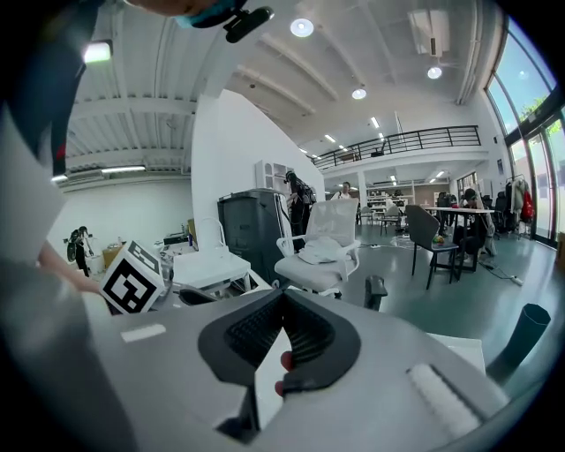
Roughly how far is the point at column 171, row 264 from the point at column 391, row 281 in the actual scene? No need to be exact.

About 242 cm, straight-line.

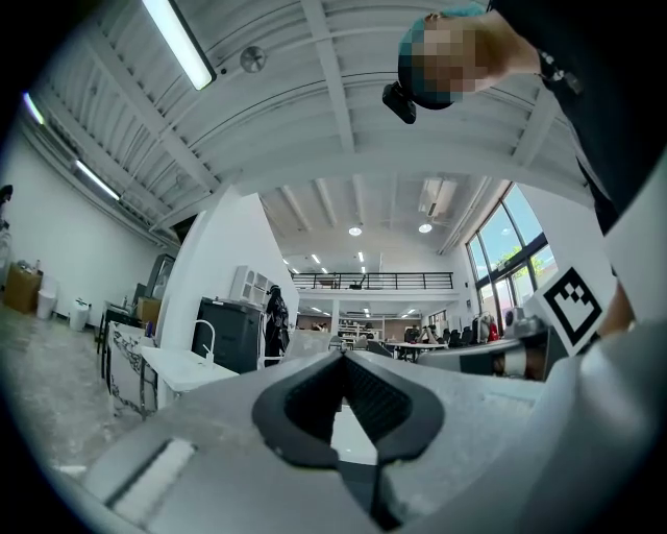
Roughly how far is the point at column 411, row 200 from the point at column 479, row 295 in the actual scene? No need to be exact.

About 416 cm, straight-line.

